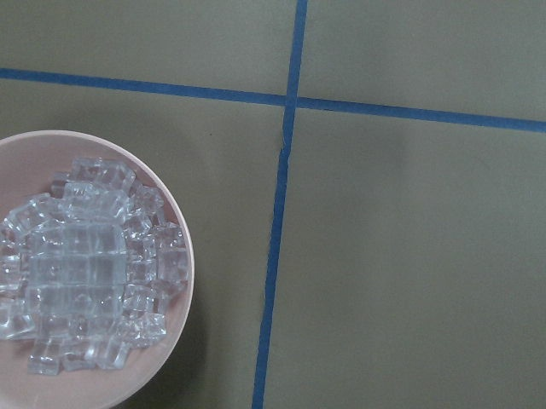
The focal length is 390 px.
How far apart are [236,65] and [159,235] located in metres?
0.176

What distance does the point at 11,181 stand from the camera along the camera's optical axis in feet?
1.028

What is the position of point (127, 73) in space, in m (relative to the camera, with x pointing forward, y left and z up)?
(0.376, 0.140, 0.124)

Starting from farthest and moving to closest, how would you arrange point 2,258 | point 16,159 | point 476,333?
point 476,333
point 2,258
point 16,159

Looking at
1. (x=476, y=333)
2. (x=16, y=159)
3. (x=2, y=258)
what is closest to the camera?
(x=16, y=159)

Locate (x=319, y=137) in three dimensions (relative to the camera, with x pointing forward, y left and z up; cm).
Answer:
(37.0, -4.2, 6.2)

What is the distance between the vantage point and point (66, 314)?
0.309 metres

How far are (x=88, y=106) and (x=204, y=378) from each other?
0.278m

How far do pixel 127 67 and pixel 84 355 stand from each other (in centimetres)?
25.9

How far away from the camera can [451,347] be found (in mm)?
360

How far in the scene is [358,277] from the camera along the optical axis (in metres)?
0.364

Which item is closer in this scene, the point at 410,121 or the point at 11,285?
the point at 11,285

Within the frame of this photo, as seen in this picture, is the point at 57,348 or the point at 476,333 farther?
the point at 476,333

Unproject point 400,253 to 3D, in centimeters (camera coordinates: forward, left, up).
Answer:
(36.4, -11.7, -4.7)

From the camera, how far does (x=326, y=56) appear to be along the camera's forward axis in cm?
37.3

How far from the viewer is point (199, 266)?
36.6cm

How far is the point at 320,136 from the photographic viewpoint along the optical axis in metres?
0.370

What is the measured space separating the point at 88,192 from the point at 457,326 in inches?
13.42

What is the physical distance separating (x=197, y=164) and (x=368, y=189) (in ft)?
0.529

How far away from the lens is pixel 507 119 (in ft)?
1.206

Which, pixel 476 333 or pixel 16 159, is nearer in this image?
pixel 16 159

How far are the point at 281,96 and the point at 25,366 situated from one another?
315 millimetres

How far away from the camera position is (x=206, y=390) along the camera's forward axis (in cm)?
36.2
